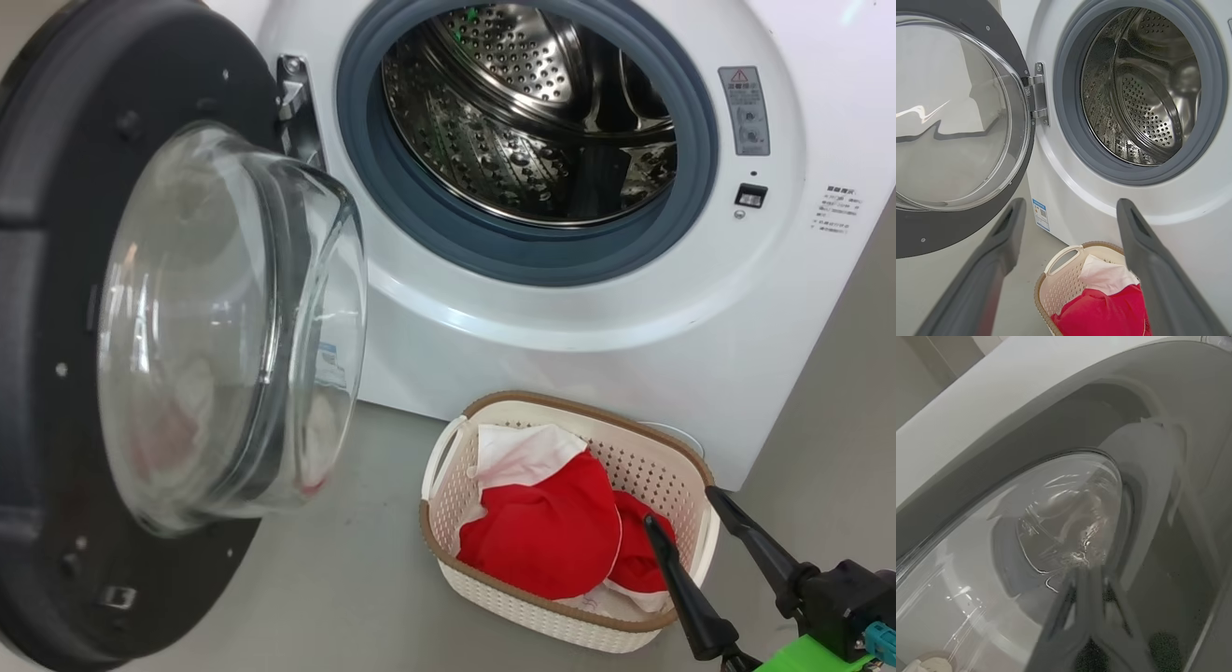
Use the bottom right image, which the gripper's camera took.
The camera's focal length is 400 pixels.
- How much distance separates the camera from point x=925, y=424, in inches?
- 17.7 inches, roughly.
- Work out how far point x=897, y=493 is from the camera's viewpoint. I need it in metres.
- It's about 0.508 metres away.
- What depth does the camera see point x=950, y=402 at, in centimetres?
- 43.2 centimetres or so.
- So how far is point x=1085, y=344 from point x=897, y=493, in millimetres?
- The distance is about 301 millimetres.
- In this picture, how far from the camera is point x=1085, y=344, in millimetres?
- Somewhere near 376 millimetres.
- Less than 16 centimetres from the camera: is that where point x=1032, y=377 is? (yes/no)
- no
